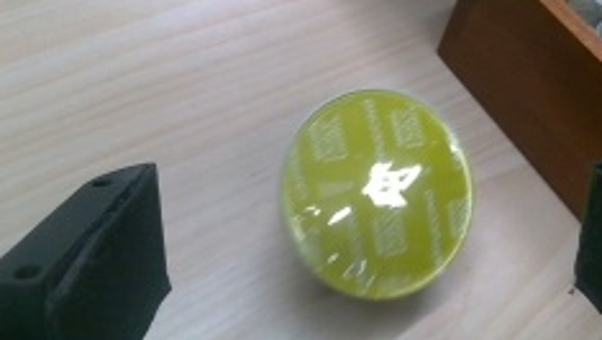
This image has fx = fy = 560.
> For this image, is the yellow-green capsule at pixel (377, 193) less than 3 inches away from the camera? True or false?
false
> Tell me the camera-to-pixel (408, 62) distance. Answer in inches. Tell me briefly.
In camera coordinates, pixel (408, 62) has a depth of 8.1 inches.
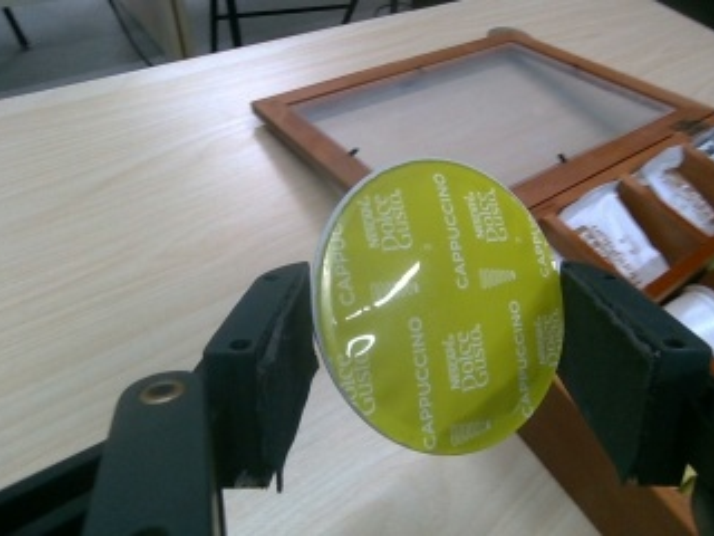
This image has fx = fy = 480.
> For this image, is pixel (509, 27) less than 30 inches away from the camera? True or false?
true
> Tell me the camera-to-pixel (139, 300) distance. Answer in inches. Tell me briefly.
In camera coordinates, pixel (139, 300) has a depth of 9.6 inches.
